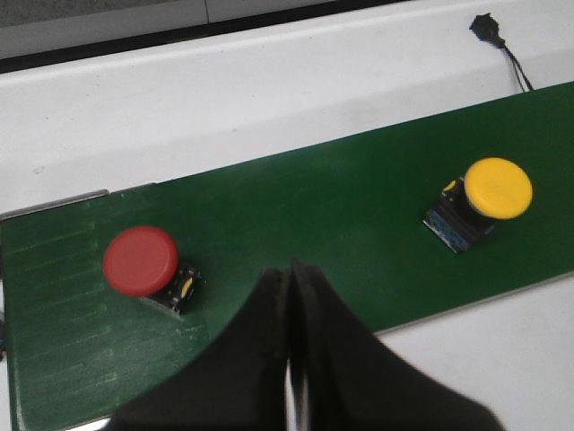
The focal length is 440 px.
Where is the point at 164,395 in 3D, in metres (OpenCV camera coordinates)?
(-0.017, 0.028, 0.062)

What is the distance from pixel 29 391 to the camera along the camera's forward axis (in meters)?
0.27

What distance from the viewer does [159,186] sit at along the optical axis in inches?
12.78

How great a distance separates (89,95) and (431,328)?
0.38 metres

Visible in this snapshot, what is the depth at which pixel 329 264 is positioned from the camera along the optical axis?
1.015 ft

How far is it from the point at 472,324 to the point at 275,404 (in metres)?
0.34

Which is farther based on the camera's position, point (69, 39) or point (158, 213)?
point (69, 39)

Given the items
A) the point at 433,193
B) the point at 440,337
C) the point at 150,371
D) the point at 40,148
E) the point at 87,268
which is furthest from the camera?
the point at 40,148

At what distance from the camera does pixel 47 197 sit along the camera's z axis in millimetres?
387

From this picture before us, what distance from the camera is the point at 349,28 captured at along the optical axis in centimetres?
47.1

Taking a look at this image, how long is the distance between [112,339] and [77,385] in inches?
1.26

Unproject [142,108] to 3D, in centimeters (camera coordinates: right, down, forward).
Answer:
(-14.0, -8.4, 42.6)

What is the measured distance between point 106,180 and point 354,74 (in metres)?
0.26

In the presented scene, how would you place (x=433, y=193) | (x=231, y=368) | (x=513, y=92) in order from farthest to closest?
(x=513, y=92) → (x=433, y=193) → (x=231, y=368)

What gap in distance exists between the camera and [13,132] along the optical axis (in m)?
0.41

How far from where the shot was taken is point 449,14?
0.48 m

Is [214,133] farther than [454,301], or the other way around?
[214,133]

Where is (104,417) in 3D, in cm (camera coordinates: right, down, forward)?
(-11.1, 13.5, 26.9)

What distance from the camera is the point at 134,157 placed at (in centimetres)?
40.5

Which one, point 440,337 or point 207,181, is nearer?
point 207,181

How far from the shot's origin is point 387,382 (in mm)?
66

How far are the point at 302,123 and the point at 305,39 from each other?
0.335ft
